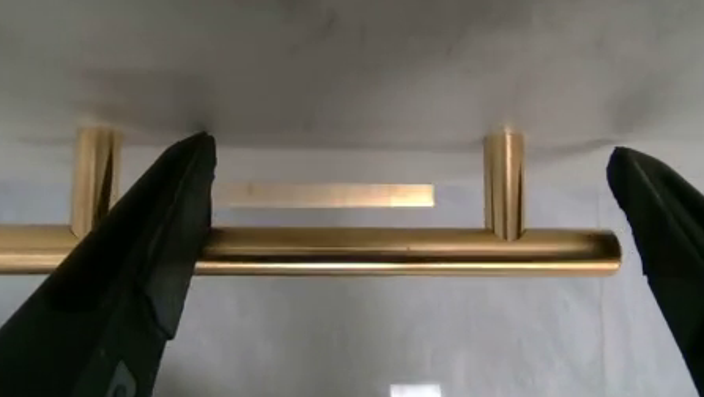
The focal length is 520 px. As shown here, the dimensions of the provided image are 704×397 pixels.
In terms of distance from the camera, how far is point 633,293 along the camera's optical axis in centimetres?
55.9

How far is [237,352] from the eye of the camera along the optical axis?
52.6 centimetres

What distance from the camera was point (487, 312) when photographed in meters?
0.544

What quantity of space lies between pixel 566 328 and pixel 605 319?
0.047 metres

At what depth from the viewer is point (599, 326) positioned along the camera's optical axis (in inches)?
21.80

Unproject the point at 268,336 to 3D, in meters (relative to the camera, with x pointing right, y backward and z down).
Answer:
(-0.083, -0.529, 0.137)

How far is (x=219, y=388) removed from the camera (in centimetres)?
52.3

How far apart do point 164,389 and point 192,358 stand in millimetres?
41

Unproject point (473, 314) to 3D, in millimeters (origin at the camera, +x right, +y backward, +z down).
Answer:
(128, -543, 121)

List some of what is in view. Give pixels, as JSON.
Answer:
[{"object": "handle bar", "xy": [350, 251]}]

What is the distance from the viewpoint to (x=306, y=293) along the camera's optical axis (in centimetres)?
53.4

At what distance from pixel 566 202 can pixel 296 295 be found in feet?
0.985

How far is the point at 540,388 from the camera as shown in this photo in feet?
1.779

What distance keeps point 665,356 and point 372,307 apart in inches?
13.02

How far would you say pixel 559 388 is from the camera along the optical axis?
0.544 m
